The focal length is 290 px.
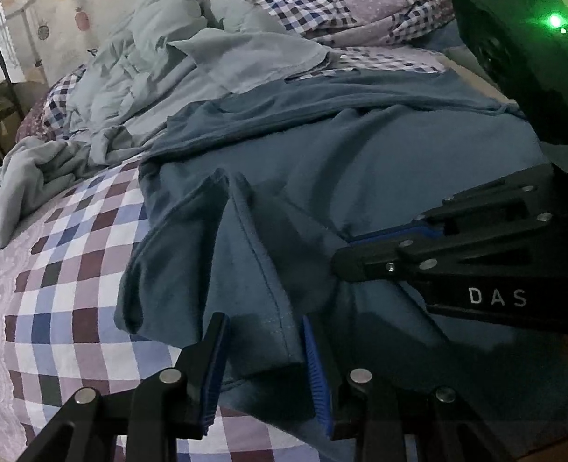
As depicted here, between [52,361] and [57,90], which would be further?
[57,90]

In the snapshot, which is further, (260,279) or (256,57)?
(256,57)

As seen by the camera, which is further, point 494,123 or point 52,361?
point 494,123

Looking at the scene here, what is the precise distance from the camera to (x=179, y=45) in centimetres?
44.8

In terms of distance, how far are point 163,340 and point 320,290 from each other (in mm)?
85

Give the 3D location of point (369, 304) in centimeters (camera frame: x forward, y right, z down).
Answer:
(14.0, 4.4, 3.7)

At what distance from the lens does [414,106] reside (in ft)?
0.897

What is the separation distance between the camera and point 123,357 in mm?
143

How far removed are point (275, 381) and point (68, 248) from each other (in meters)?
0.204

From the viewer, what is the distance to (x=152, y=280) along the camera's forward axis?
0.423 ft

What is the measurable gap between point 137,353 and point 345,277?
129 millimetres

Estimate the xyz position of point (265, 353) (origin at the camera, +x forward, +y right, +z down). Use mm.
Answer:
(109, -7, 50)

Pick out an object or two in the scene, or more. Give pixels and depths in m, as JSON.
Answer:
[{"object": "dark blue T-shirt", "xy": [361, 167], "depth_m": 0.194}, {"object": "checked bedsheet", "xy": [58, 279], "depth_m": 0.172}]

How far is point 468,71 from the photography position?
43.3 cm

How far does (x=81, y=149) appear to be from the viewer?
14.28 inches

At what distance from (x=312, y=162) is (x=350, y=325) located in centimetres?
10.9

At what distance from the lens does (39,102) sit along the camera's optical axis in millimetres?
711

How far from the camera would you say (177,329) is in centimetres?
12.6
